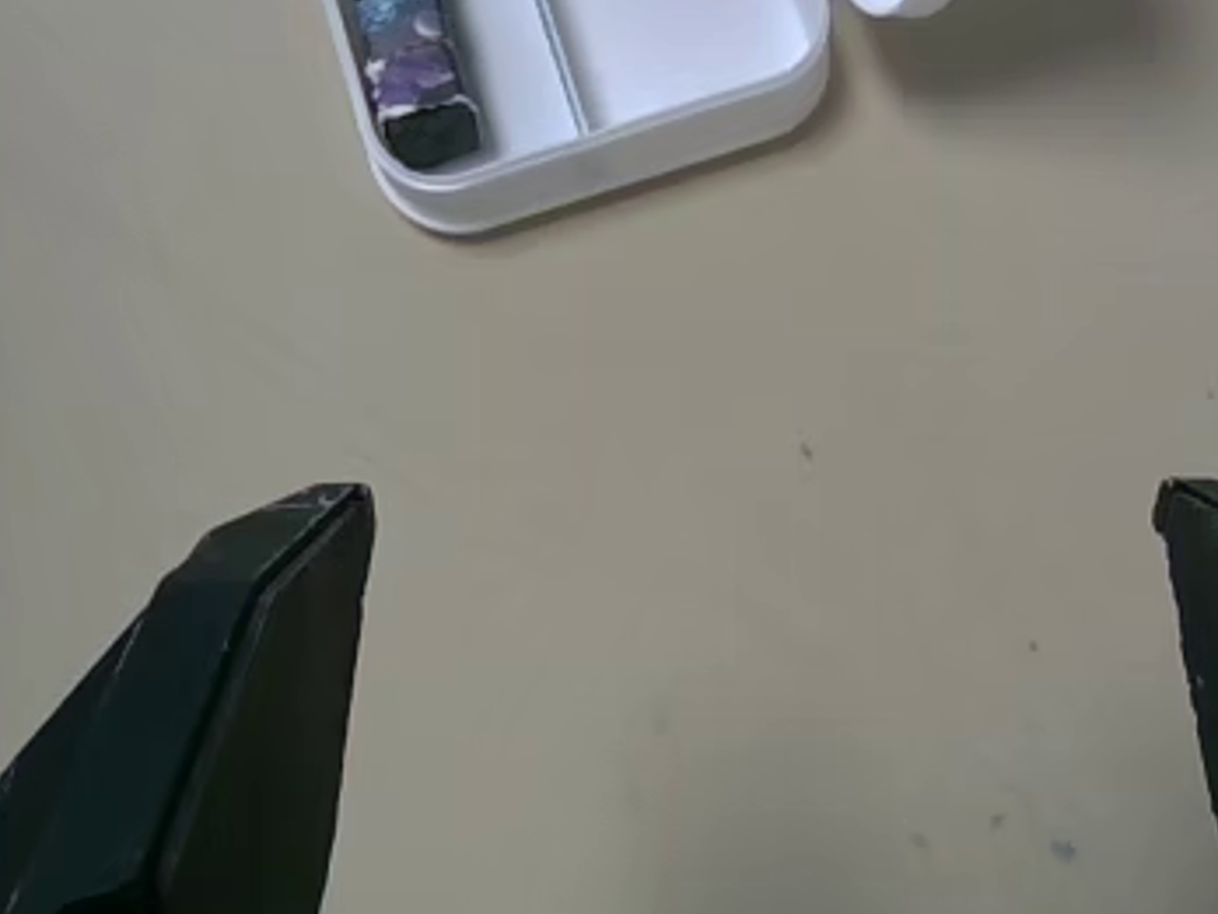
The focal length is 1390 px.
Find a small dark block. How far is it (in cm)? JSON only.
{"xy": [407, 47], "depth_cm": 24.6}
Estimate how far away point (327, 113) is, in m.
0.259
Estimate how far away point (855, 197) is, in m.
0.248
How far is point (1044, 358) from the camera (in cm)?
23.7
